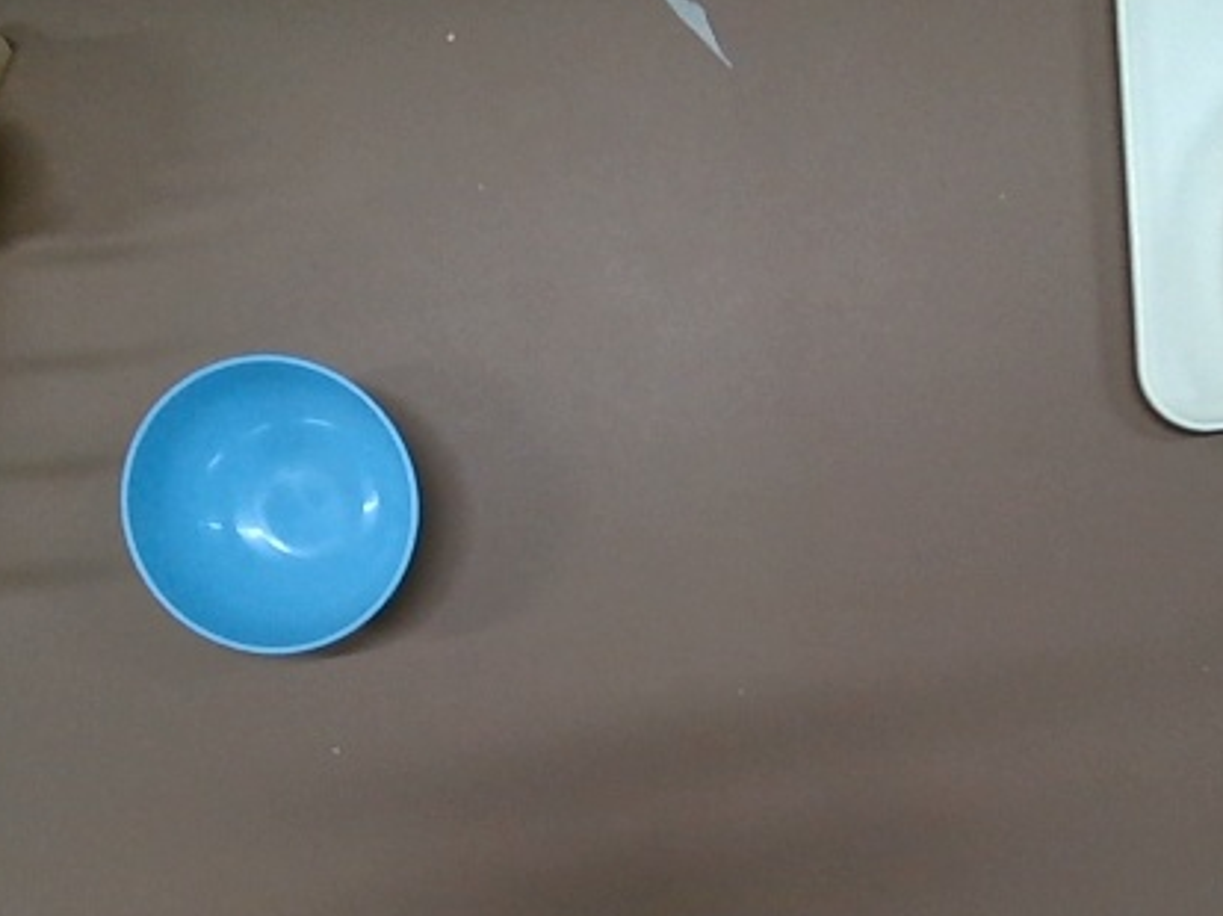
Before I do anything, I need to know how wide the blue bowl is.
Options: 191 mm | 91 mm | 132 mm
132 mm
